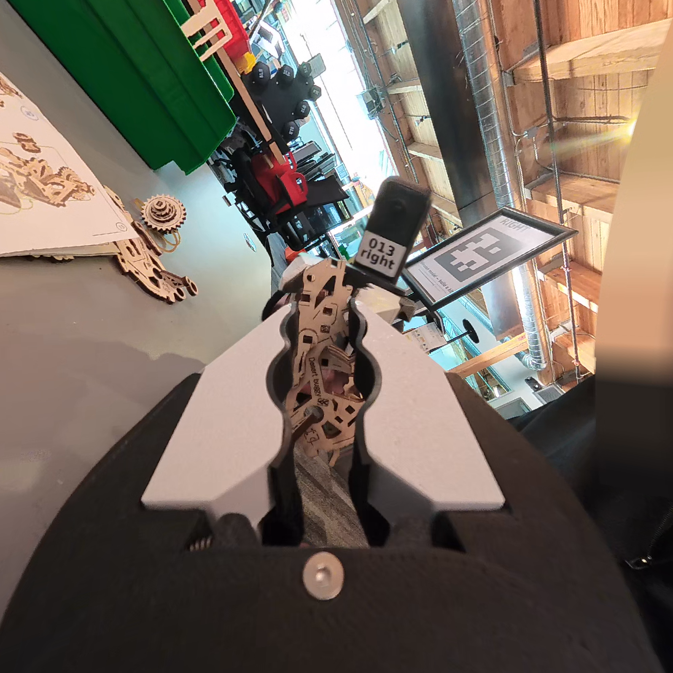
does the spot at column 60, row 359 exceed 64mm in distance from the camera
Yes
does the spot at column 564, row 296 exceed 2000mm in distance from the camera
Yes
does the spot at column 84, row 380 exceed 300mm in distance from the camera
No
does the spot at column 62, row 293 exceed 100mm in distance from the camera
Yes
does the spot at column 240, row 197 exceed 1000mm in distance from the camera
Yes
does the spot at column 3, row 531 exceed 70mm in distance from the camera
Yes
